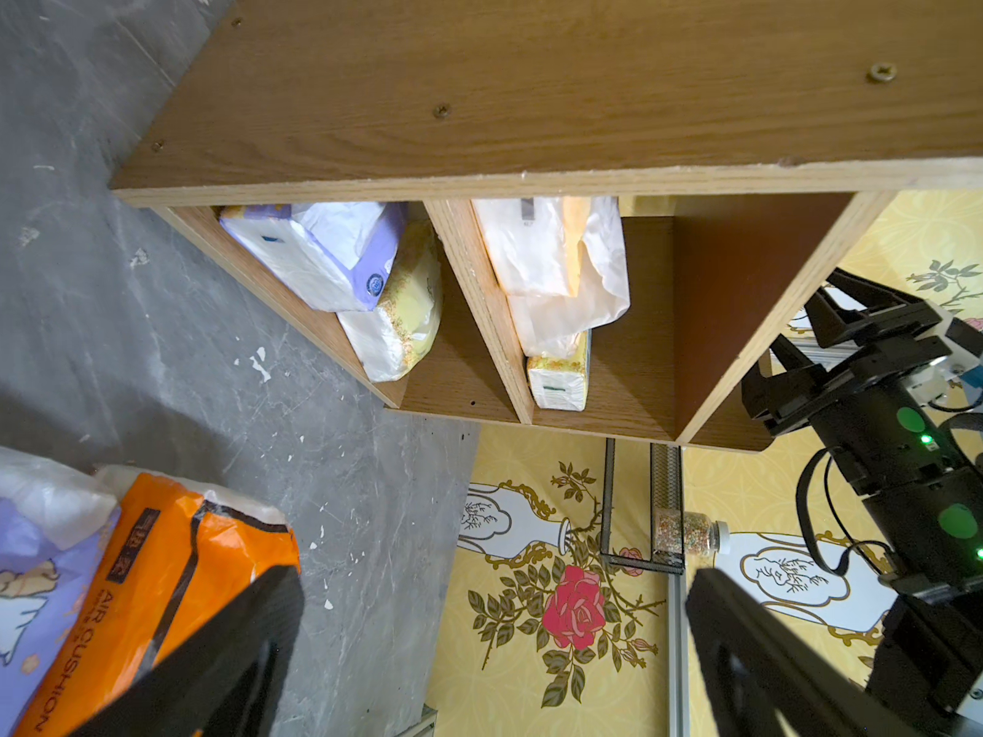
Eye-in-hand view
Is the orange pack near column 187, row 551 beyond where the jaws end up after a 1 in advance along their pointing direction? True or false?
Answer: True.
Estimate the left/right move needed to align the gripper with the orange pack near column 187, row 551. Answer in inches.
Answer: Left 5 in.
